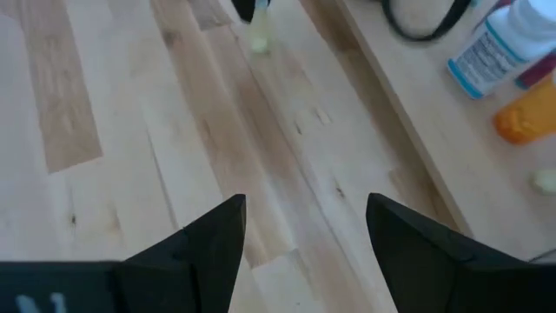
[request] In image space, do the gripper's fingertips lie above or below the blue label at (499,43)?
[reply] below
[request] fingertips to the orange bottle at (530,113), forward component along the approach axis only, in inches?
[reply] 5.3
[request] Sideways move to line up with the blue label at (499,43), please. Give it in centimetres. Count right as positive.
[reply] 16.4
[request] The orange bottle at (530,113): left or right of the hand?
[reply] right
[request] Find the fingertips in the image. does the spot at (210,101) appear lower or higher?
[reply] higher
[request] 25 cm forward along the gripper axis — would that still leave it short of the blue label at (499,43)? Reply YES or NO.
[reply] NO
